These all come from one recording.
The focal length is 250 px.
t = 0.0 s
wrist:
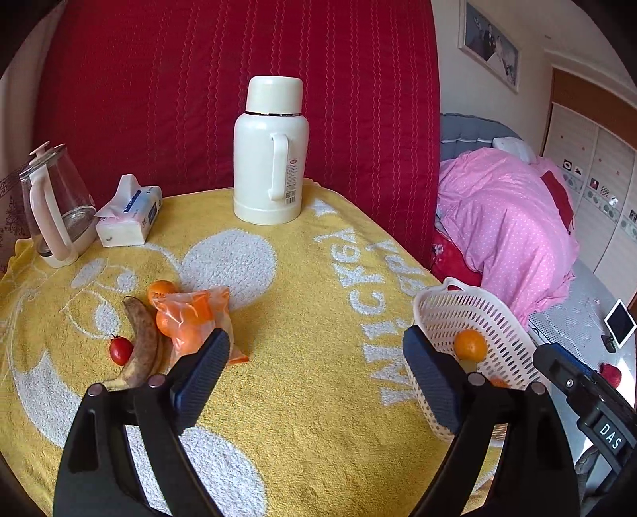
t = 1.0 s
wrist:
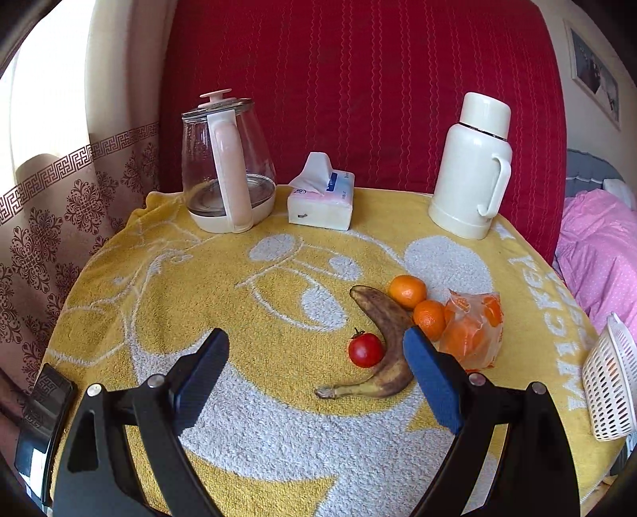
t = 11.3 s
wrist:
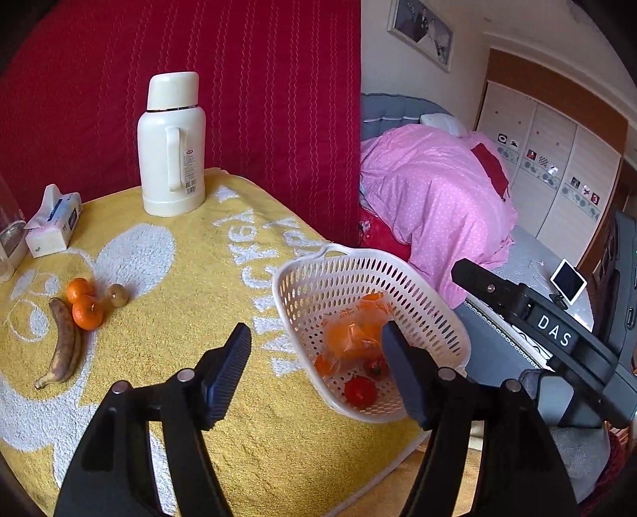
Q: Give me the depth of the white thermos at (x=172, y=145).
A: about 26.9 centimetres
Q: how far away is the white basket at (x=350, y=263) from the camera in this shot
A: about 26.4 centimetres
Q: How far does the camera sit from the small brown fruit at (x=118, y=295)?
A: about 20.6 centimetres
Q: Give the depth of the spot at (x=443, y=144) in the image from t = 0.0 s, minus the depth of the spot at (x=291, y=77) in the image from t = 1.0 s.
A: 57.1 centimetres
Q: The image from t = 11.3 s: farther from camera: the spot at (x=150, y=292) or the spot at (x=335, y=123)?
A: the spot at (x=335, y=123)
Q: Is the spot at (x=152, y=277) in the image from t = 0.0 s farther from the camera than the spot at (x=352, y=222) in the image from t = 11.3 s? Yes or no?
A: no
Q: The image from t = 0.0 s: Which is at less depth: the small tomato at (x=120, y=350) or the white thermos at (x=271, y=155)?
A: the small tomato
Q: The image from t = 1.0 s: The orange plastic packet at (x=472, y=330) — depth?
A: about 15.7 centimetres
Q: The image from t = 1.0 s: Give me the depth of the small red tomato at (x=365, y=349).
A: about 18.6 centimetres
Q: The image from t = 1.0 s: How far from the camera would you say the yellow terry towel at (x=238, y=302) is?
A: about 24.2 centimetres
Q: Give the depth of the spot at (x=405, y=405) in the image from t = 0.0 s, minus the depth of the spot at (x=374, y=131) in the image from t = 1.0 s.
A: -47.9 centimetres
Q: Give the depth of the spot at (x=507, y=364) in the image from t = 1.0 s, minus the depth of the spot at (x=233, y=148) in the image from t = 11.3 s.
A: -58.2 centimetres
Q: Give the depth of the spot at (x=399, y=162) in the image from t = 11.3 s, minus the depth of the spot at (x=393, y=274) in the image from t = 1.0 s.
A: 91.5 centimetres
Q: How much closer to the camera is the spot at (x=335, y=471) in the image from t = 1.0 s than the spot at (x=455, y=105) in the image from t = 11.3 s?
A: 193.2 centimetres
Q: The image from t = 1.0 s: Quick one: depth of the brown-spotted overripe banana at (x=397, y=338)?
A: about 19.0 centimetres
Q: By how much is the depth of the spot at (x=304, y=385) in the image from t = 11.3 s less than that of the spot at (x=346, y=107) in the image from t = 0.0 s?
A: 55.7 centimetres
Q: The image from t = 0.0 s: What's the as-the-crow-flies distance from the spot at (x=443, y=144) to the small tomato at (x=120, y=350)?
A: about 158.1 centimetres
